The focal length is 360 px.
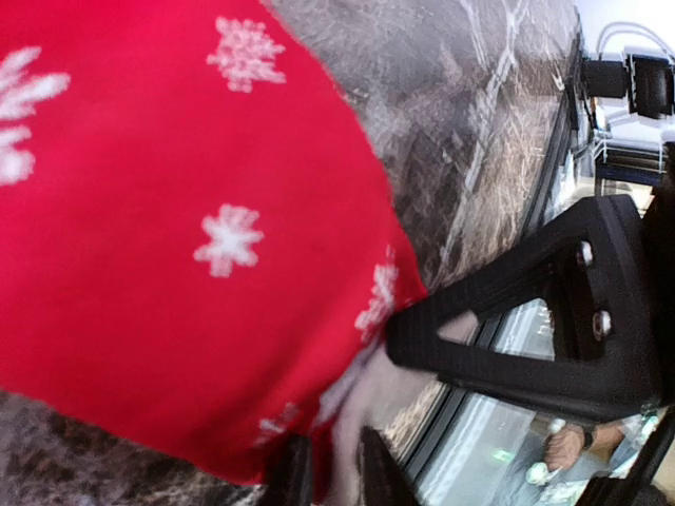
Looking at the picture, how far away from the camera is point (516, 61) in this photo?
179mm

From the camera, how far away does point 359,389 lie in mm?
98

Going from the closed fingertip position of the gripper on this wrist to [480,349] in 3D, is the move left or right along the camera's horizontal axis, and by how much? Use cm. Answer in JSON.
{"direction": "right", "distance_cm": 4.0}

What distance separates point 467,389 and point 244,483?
0.069 meters

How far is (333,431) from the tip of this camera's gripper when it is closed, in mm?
4

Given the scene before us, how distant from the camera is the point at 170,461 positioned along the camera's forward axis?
6.8 centimetres

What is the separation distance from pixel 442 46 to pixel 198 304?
12.1 cm

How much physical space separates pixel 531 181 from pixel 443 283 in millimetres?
141

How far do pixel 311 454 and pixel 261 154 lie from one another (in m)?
0.071

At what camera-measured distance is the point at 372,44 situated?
90 mm

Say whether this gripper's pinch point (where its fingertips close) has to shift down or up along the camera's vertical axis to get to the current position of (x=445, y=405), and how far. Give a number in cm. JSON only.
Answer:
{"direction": "down", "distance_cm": 3.2}

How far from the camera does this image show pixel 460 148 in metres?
0.136

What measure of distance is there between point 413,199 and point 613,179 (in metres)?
0.791

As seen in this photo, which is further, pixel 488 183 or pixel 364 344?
pixel 488 183

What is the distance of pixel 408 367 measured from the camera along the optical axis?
10.3 cm

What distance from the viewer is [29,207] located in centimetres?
4.0

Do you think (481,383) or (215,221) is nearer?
(215,221)

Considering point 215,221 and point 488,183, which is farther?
point 488,183

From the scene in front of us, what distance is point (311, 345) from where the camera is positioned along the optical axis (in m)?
0.083

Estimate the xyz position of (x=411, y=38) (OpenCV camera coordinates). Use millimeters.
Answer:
(27, -70, 102)

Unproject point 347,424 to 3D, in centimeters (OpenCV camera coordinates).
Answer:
(0.5, 4.6, 9.2)

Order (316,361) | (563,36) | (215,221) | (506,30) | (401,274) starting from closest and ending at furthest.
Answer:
1. (215,221)
2. (316,361)
3. (401,274)
4. (506,30)
5. (563,36)

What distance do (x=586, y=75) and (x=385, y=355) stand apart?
1.531ft

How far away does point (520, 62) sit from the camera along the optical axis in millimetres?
185

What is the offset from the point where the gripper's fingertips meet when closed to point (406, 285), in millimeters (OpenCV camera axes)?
(22, -42, 22)

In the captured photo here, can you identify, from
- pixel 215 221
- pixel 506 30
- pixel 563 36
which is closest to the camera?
pixel 215 221

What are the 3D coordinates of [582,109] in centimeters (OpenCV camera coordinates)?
(33.2, -19.1, 36.7)
